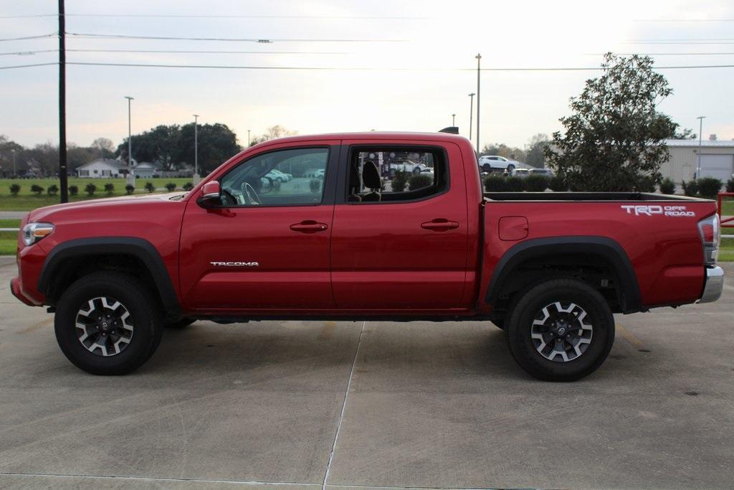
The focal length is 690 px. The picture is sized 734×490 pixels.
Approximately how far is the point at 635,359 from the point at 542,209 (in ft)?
6.02

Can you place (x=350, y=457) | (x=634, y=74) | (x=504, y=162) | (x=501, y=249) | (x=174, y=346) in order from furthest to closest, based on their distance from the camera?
(x=504, y=162) → (x=634, y=74) → (x=174, y=346) → (x=501, y=249) → (x=350, y=457)

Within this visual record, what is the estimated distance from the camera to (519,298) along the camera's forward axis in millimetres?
5594

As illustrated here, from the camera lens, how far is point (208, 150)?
77.1m

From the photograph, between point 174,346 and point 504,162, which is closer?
point 174,346

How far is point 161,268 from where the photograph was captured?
555cm

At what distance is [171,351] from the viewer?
6.59 meters

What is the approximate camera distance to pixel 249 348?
668cm

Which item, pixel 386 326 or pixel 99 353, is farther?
pixel 386 326

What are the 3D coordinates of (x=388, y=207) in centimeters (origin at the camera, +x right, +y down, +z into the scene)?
(17, -30, 551)

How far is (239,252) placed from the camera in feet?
18.1

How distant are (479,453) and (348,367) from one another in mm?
2001

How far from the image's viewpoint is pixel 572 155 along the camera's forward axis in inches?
694

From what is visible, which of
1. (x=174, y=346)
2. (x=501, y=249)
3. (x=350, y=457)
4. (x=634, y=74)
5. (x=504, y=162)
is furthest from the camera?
(x=504, y=162)

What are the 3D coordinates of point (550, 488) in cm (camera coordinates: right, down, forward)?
(99, 131, 372)

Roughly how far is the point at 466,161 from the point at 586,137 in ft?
41.9

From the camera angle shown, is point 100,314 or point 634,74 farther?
point 634,74

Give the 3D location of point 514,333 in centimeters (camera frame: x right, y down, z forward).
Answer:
(117, 70, 548)

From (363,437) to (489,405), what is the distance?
1.09 metres

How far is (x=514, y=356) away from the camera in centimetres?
554

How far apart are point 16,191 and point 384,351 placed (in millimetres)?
45086

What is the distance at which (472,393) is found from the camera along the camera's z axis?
5.28 m

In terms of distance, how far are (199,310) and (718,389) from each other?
417 cm
